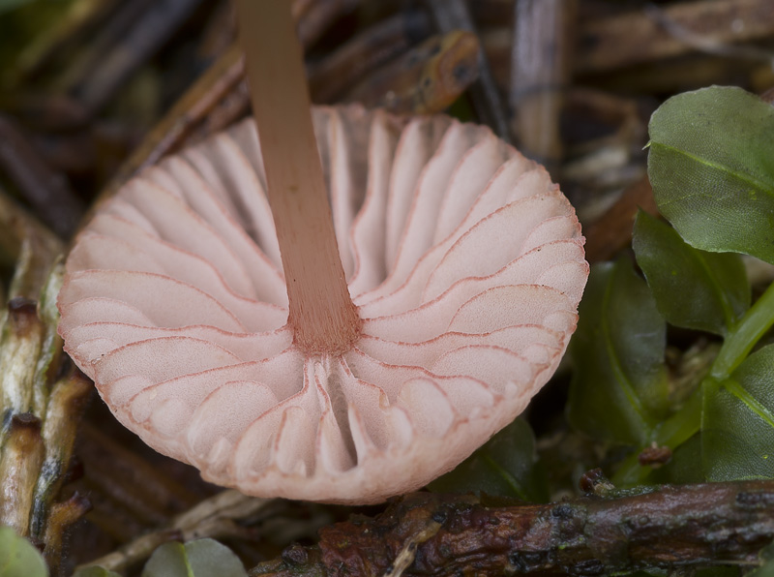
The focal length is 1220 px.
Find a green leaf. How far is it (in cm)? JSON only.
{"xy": [617, 358], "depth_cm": 3.5}
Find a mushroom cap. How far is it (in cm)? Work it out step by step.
Position in the image: (411, 288)
Endpoints: (67, 343), (585, 269)
Apparent span = sqrt((585 - 67)^2 + (343 - 269)^2) = 523 px
True span ≈ 1.4 cm
Depth = focal length * true span / apparent span = 1220 * 1.4 / 523 = 3.3 cm
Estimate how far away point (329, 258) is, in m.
0.031
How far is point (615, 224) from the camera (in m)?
0.037
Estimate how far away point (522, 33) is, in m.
0.042
